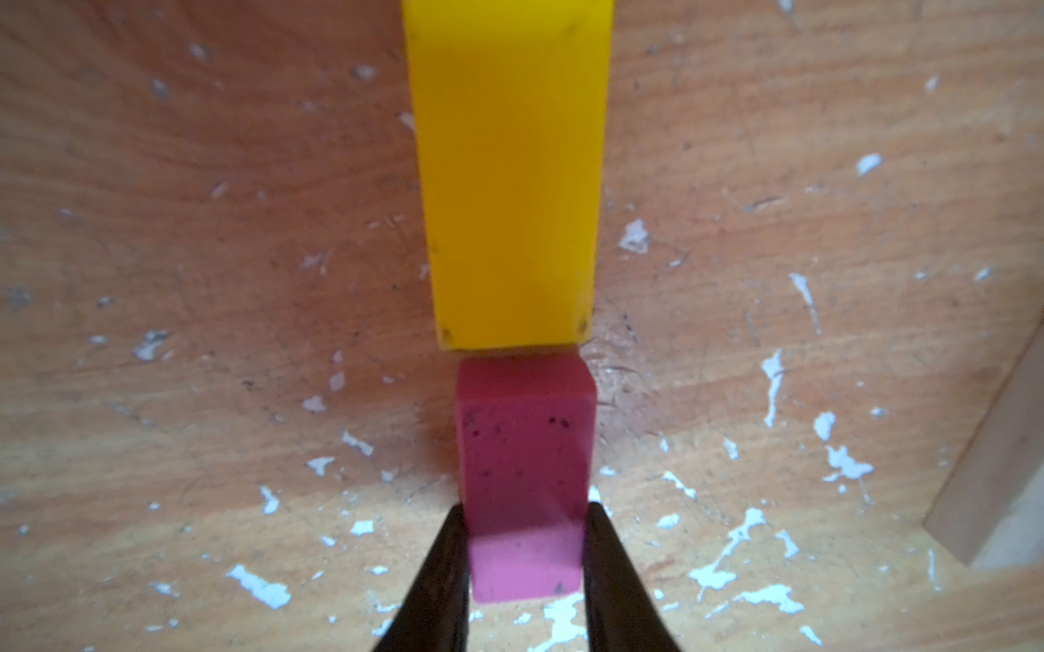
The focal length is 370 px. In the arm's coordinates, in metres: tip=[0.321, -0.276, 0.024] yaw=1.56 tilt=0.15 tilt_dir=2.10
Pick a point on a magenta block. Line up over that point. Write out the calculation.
Magenta block: at (526, 445)
Where the gripper would land: (528, 521)
Error right in the picture ~ -0.002 m
Error up in the picture ~ 0.031 m
Picture right, in the arm's axes = (cos(yaw), sin(yaw)) = (cos(1.56), sin(1.56)) = (0.011, 1.000)
Picture up, in the arm's axes = (-sin(yaw), cos(yaw)) = (-1.000, 0.011)
Move = error right * picture right + error up * picture up = -0.002 * (0.011, 1.000) + 0.031 * (-1.000, 0.011) = (-0.031, -0.002) m
New position = tip + move = (0.321, -0.276) + (-0.031, -0.002) = (0.290, -0.278) m
Distance to move = sqrt((-0.031)**2 + (-0.002)**2) = 0.031 m
Lined up already (within 0.02 m)? 0.031 >= 0.02, so no
